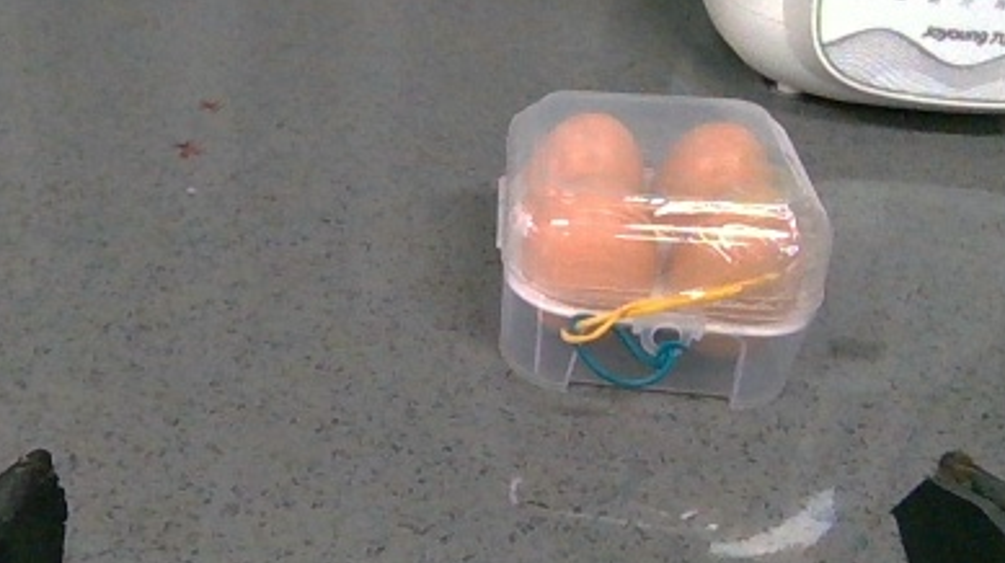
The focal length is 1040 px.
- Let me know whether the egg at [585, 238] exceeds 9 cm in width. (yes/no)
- no
